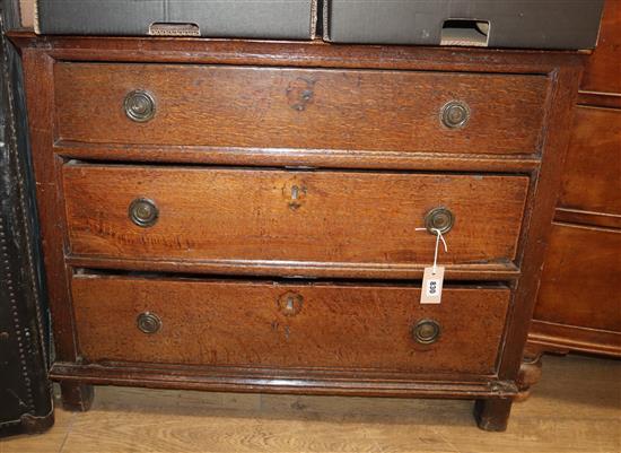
approx. length of the bottom drawer at (289, 324) (feet): 2.7
the middle drawer at (287, 214) longest dimension (feet): 2.7
the top drawer at (298, 106) vs the white paper auction tag bigger: top drawer
